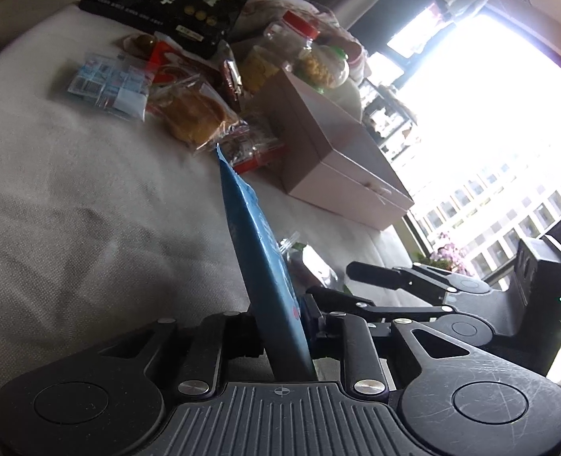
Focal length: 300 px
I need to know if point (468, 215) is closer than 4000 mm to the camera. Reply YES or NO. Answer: YES
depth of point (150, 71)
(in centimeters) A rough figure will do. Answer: 24
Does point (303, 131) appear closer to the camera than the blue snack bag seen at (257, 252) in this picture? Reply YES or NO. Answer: NO
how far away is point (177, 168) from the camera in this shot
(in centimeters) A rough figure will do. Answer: 22
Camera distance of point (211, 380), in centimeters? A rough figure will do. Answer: 6
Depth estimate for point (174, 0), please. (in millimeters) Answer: 319
